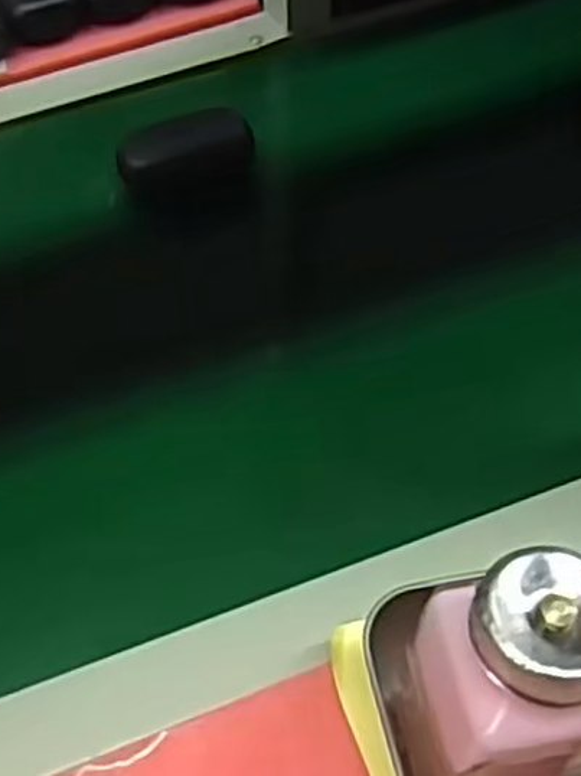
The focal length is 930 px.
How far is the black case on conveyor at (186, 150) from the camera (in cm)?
59.4
